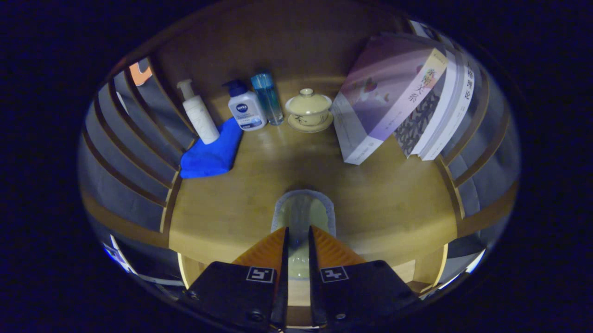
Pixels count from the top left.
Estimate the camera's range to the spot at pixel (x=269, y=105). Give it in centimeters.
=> The depth is 26.6 centimeters.
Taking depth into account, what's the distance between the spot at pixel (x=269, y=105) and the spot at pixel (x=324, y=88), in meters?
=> ~0.120 meters
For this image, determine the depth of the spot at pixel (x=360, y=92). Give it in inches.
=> I'd say 7.4 inches.
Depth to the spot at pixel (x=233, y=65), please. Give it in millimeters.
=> 190 millimeters from the camera.
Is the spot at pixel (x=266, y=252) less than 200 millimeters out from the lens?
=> yes
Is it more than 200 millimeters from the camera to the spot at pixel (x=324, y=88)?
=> yes
